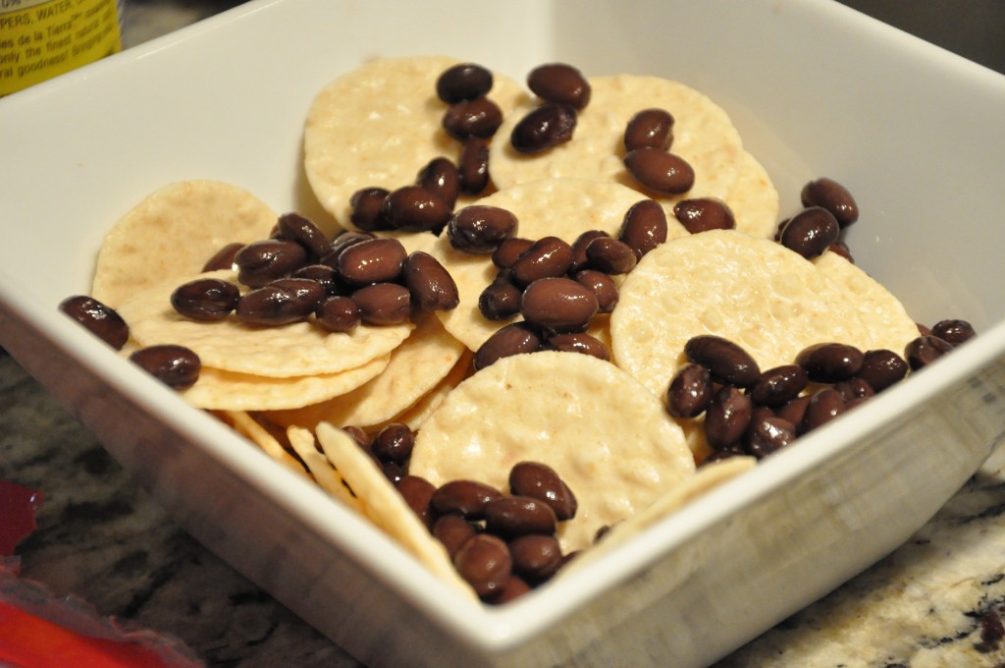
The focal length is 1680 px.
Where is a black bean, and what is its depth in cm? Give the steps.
Location: (274, 306)
Endpoints: (237, 308), (317, 305)
Span in pixels = √((317 - 237)² + (308 - 305)²) = 80 px
True span ≈ 1.4 cm
Distance from the camera = focal length × true span / span in pixels = 1680 × 1.4 / 80 = 29.4 cm
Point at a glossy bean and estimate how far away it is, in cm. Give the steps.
Location: (557, 305)
Endpoints: (519, 301), (596, 308)
Span in pixels = √((596 - 519)² + (308 - 301)²) = 77 px
True span ≈ 1.3 cm
Distance from the camera = focal length × true span / span in pixels = 1680 × 1.3 / 77 = 28.4 cm
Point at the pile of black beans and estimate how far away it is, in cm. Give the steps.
Location: (320, 280)
Endpoints: (175, 290), (452, 280)
Span in pixels = √((452 - 175)² + (290 - 280)²) = 277 px
True span ≈ 4.9 cm
Distance from the camera = focal length × true span / span in pixels = 1680 × 4.9 / 277 = 29.7 cm
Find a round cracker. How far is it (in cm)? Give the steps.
Location: (255, 341)
Endpoints: (123, 317), (388, 353)
Span in pixels = √((388 - 123)² + (353 - 317)²) = 267 px
True span ≈ 4.6 cm
Distance from the camera = focal length × true span / span in pixels = 1680 × 4.6 / 267 = 28.9 cm
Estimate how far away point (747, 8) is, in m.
0.340
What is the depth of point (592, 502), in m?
0.271
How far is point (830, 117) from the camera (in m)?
0.330
